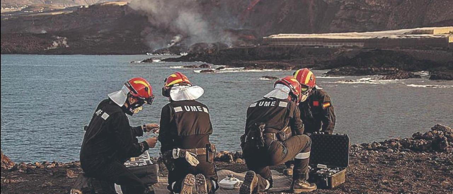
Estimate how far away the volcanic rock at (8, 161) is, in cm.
1174.2
